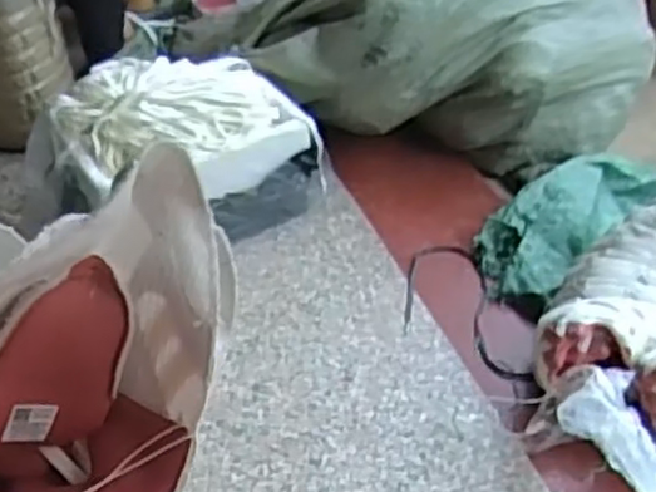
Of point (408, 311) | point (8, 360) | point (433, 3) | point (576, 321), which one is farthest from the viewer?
point (433, 3)

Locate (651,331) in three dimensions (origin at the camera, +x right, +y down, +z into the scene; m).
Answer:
(0.386, 0.109, 1.138)

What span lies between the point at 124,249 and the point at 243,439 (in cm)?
71.8

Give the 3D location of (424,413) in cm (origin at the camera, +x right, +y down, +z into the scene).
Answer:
(12.3, 21.8, 115.8)

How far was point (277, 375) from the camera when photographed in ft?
3.972

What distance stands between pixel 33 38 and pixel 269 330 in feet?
2.390

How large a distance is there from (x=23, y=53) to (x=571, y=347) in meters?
1.065

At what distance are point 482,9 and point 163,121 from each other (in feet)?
1.765

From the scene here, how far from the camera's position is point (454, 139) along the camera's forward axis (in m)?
1.672

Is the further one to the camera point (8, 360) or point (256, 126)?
point (256, 126)

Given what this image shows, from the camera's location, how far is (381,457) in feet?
3.620

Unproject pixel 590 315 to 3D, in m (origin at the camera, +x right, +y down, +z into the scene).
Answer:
(0.310, 0.088, 1.123)

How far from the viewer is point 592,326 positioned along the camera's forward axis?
3.664 ft

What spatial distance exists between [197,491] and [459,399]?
36.8 centimetres

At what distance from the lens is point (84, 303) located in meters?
0.433

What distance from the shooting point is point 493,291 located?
1.361 metres

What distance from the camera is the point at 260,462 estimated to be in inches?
42.75

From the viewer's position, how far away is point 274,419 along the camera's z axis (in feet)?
3.745

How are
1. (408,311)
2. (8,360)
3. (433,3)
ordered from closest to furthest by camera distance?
(8,360)
(408,311)
(433,3)

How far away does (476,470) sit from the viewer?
3.593ft

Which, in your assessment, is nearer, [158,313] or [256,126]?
[158,313]

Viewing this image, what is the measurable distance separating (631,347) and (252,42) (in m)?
0.870

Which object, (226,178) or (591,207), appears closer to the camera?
(226,178)
